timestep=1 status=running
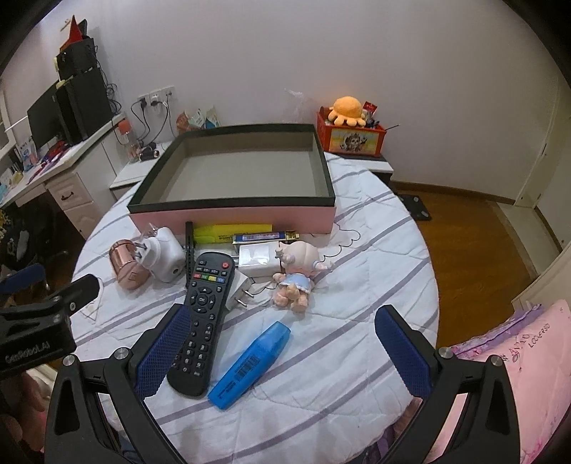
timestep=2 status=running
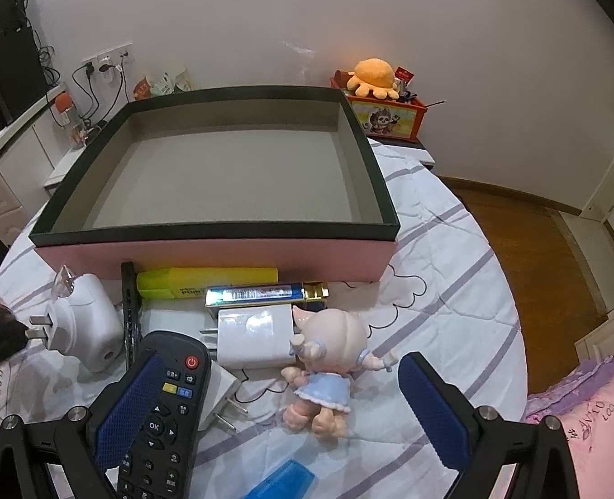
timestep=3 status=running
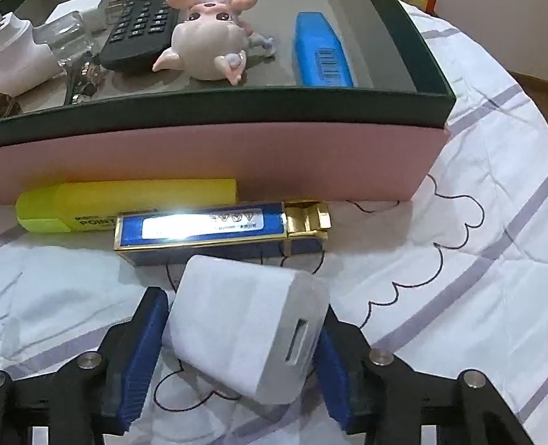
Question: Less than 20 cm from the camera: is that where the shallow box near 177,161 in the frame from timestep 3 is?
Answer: yes

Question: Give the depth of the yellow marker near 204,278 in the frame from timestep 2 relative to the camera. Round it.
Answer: 18 cm

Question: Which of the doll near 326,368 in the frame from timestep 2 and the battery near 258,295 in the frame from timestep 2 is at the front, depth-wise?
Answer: the doll

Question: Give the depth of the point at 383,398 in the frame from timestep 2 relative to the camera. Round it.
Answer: 15 cm

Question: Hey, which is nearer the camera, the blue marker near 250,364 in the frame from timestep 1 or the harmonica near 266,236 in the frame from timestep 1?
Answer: the blue marker

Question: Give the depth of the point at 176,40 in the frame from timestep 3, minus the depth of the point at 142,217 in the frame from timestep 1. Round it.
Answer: -12 cm

